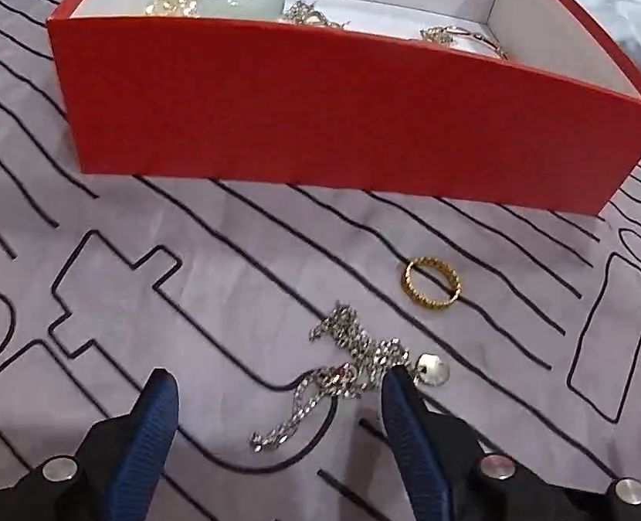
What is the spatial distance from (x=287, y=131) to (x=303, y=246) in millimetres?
39

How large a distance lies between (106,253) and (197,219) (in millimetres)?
33

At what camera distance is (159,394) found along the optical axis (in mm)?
103

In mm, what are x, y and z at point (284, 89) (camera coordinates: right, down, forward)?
(-10, -52, 138)

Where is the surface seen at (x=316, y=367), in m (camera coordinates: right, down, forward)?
(-0.001, 0.031, 0.136)

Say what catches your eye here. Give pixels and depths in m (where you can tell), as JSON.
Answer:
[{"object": "red box", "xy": [337, 137], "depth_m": 0.156}, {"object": "striped bed sheet", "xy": [7, 229], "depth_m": 0.138}, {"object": "silver chain", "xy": [337, 380]}, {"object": "gold ring", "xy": [433, 281]}]

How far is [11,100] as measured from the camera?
0.573 ft

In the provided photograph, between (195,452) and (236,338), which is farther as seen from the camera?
(236,338)

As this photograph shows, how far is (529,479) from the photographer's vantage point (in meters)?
0.073

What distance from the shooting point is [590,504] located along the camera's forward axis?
0.070 metres

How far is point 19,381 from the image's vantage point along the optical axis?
0.370 feet

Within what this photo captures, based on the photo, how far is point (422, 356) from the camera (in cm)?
14.4

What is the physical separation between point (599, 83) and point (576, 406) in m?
0.149

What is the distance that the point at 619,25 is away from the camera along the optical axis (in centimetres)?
31.0

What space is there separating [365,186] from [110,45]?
0.103 meters

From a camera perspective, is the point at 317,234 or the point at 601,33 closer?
the point at 317,234

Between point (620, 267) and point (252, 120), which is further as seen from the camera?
point (620, 267)

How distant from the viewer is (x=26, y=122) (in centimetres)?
16.8
